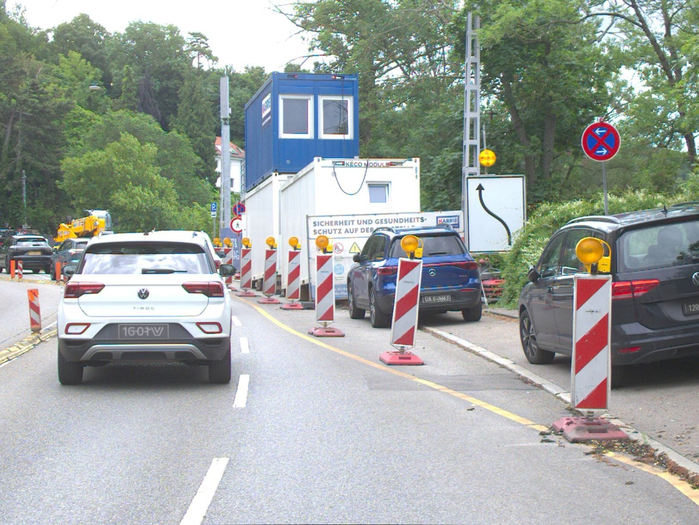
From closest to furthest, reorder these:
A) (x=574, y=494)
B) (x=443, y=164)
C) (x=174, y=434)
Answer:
1. (x=574, y=494)
2. (x=174, y=434)
3. (x=443, y=164)

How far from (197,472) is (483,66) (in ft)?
91.1

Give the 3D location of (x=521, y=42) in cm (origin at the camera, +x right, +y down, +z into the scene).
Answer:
(430, -544, 3733)

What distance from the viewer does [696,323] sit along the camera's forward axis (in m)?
13.8

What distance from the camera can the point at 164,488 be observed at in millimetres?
9200

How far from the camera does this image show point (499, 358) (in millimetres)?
18633

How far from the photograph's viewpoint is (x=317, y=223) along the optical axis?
117ft

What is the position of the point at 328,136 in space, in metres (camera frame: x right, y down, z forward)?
(-0.58, -3.49, 41.73)

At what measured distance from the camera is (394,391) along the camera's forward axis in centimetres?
1499

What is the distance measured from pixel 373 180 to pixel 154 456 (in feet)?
79.0

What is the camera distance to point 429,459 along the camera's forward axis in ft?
34.9

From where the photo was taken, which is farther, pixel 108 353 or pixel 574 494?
pixel 108 353

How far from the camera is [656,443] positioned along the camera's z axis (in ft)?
36.6

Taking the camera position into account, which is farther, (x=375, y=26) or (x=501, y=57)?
(x=375, y=26)

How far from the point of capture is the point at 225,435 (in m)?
11.5

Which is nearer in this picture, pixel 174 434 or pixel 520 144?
pixel 174 434

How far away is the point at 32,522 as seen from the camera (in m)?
8.14

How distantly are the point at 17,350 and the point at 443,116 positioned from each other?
21.1 meters

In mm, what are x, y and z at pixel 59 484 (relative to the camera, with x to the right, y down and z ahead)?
(-1823, 1382, 9389)

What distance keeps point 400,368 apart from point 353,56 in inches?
1413

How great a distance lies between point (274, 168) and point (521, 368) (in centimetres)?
2740

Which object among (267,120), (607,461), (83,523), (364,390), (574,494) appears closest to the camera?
(83,523)

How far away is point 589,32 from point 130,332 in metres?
27.9
